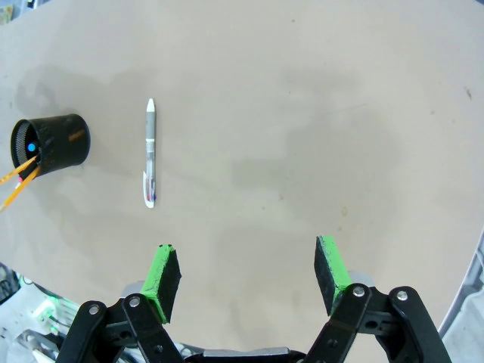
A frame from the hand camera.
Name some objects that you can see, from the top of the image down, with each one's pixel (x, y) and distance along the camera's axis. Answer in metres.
black mesh pen holder: [60, 142]; 0.302 m
white and gray pen: [149, 193]; 0.353 m

